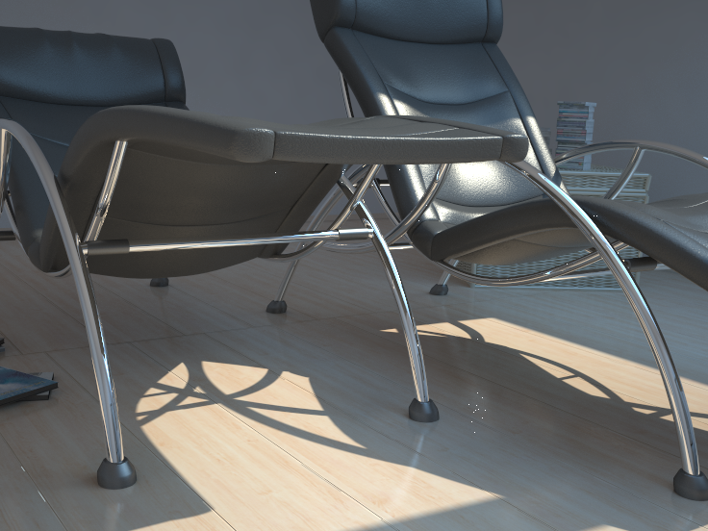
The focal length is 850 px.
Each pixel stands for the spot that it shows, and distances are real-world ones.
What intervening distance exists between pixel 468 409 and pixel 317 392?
0.39 meters

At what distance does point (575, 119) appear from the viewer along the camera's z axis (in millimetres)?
3746

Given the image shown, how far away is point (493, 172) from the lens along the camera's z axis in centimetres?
277

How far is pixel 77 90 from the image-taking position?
9.37ft

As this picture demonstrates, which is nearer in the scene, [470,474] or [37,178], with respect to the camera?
[470,474]

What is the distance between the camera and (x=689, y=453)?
169 cm

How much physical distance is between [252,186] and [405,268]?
2080mm

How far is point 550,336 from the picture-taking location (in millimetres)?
2900

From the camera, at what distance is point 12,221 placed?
246 centimetres

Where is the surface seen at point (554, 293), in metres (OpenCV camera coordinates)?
(0.85, 0.12, 3.62)

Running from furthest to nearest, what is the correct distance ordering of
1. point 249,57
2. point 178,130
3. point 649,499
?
point 249,57 → point 649,499 → point 178,130

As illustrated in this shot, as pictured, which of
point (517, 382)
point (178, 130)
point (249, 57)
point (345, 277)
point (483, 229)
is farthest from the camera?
point (249, 57)

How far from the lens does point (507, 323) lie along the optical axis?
305cm

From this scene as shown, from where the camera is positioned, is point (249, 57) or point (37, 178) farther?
point (249, 57)

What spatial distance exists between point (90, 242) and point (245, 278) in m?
1.90

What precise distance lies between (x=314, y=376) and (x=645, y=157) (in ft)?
8.85

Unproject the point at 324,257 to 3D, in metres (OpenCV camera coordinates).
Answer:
(-0.15, -0.04, 4.29)

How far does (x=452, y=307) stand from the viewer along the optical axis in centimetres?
328

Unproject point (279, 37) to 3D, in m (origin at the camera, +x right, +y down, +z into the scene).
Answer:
(-0.46, -1.40, 5.28)

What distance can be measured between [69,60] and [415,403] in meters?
1.70

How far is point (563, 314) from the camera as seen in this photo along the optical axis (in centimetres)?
324

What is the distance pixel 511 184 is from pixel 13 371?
1.60 metres
